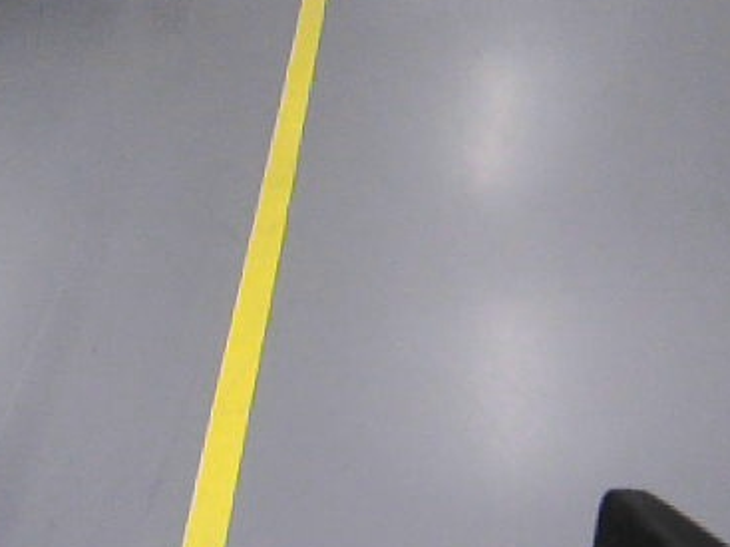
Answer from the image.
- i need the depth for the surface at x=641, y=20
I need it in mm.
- 2311 millimeters
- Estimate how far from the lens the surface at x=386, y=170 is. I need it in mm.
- 1838 millimeters
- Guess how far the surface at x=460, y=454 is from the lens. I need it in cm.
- 137.3 centimeters
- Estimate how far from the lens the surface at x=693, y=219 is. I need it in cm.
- 179.3 centimeters
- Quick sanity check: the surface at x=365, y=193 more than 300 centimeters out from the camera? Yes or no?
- No
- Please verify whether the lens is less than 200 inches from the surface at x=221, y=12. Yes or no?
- Yes
